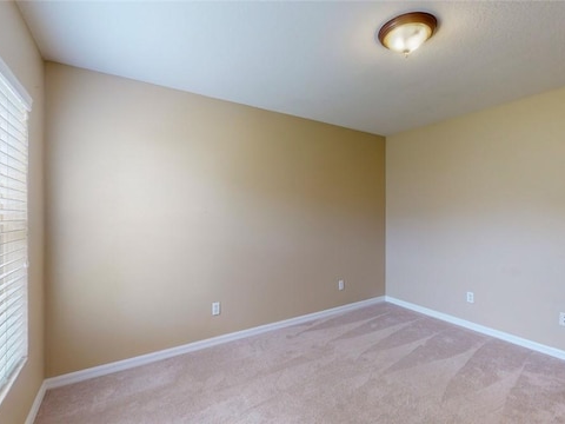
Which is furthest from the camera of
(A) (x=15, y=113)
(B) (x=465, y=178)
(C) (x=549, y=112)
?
(B) (x=465, y=178)

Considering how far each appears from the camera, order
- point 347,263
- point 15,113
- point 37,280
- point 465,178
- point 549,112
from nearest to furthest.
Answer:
point 15,113 < point 37,280 < point 549,112 < point 465,178 < point 347,263

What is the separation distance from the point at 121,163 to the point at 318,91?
178 cm

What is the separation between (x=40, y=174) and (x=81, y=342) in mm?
1283

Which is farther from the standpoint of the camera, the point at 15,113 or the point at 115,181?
the point at 115,181

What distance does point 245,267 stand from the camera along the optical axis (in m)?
3.19

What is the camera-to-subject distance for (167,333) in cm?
280

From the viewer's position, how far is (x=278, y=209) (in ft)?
11.1

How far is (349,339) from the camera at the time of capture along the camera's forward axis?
3035 millimetres

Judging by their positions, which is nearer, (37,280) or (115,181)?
(37,280)

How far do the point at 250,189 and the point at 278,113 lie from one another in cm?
90

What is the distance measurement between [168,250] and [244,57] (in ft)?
5.64

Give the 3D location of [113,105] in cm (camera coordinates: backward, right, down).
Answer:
(-259, -135, -86)

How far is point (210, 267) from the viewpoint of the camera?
9.84 feet

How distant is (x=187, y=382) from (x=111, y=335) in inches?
29.2

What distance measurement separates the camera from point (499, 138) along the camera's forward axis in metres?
2.97

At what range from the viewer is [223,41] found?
2.04 meters

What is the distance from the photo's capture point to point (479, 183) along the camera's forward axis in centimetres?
316

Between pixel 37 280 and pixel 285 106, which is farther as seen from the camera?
pixel 285 106

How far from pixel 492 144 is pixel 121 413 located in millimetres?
3912

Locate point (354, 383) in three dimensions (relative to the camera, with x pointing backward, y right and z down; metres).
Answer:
(-2.29, 0.56, 1.30)

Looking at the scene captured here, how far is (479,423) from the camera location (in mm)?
1805

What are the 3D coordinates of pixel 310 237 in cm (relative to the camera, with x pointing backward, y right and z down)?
(-363, 34, 30)
